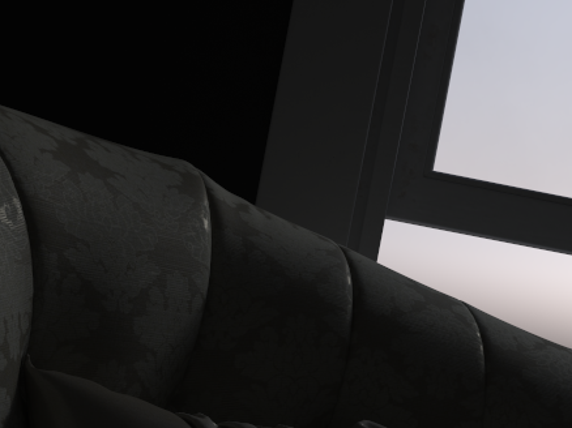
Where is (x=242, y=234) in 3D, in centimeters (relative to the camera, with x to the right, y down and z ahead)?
(-6, 3, 156)

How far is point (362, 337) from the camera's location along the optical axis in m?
1.55

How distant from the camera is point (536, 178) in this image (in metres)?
2.25

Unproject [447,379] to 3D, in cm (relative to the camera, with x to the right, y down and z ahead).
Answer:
(22, 22, 156)

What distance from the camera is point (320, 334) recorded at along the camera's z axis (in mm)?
1527

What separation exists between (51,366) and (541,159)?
1.26 metres

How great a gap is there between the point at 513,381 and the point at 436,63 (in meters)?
0.84

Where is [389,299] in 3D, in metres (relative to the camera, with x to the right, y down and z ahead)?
(0.15, 0.12, 1.62)

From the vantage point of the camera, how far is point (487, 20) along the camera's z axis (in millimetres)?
2284

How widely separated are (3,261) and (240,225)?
441mm

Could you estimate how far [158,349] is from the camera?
1.39 m

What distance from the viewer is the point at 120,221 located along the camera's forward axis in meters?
1.38

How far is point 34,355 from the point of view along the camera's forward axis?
4.18 ft

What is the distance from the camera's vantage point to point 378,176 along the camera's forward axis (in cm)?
217

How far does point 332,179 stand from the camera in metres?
2.14

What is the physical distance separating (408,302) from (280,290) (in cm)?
21

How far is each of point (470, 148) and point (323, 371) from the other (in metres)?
0.87
